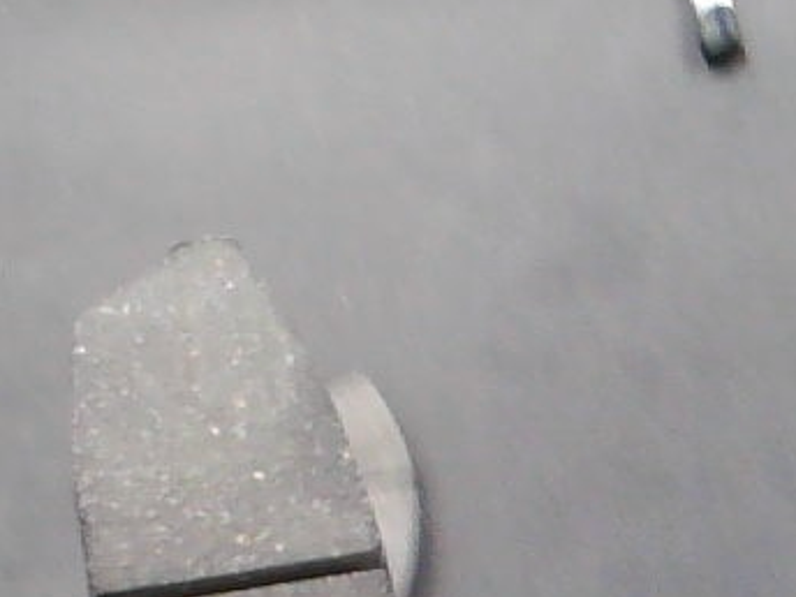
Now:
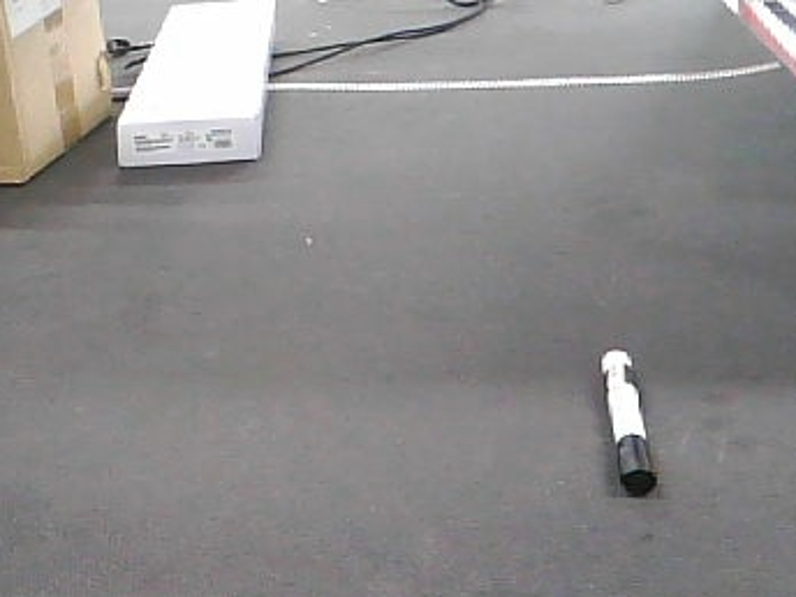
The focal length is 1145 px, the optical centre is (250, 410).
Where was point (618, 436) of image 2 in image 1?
[700, 6]
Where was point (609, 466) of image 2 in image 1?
[688, 39]
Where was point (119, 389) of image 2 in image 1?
[119, 15]
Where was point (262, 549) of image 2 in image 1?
[300, 181]
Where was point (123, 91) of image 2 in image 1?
out of view
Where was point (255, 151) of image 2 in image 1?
out of view
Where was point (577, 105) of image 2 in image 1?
out of view
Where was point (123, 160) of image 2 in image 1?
out of view
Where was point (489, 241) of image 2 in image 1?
out of view
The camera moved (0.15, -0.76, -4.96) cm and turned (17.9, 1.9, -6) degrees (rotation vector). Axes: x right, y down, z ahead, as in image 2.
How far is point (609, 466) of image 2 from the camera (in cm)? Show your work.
Same point in image 1: (688, 39)
Lens distortion: small
Corrected for the turn = (688, 39) rotated by (-17.9, -1.9, 6) degrees = (643, 453)
Shift in x = 643 - 609 = 34 px
Pixels from centre = 643 - 250 = 393 px
Depth = (focal length * move right - pixels from centre * move ahead) / shift = (1145 * 0.15 - 393 * (-4.96)) / 34 = (171.75 - (-1949.28)) / 34 = 2121.03 / 34 = 62.4 cm
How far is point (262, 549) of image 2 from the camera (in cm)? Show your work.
Same point in image 1: (300, 181)
Lens distortion: small
Corrected for the turn = (300, 181) rotated by (-17.9, -1.9, 6) degrees = (266, 546)
Shift in x = 266 - 262 = 4 px, too small to triangulate
Depth: about 57.4 cm
